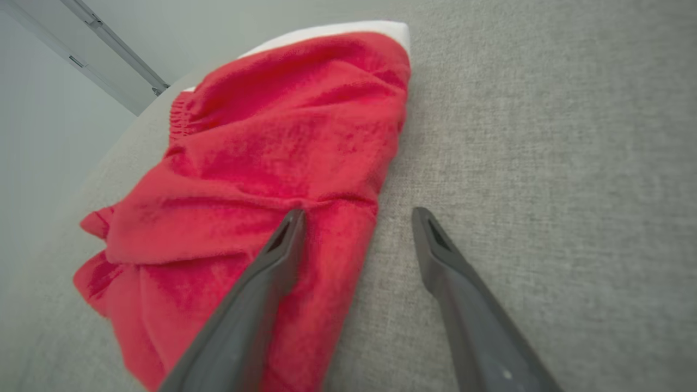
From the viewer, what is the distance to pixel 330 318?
86mm

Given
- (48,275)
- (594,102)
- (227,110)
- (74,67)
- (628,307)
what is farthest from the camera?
(74,67)

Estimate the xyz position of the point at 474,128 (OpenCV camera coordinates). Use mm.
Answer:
(54, -28, 115)

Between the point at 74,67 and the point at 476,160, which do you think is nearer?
the point at 476,160

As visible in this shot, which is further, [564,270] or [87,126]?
[87,126]

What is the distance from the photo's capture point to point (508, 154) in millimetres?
102

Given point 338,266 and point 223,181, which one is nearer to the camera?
point 338,266

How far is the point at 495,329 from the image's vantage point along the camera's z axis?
0.198ft

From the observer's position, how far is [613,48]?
0.355 ft

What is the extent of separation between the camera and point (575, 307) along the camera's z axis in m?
0.070

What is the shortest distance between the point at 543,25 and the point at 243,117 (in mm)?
160

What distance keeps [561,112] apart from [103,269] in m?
0.230

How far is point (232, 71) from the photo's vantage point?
0.125 metres

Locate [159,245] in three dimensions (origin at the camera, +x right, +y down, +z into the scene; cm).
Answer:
(-7.5, 2.0, 10.6)

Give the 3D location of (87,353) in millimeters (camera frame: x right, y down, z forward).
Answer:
(-155, 95, 151)

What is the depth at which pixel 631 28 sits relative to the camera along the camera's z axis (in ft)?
0.364

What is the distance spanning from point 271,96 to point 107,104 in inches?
33.80

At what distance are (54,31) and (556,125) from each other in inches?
42.91

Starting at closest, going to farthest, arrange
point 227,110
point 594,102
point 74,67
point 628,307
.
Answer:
point 628,307 < point 594,102 < point 227,110 < point 74,67

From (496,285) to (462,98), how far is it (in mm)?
88

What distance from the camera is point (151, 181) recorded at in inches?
4.34

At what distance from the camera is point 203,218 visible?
107 millimetres

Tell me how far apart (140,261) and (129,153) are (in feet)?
0.937
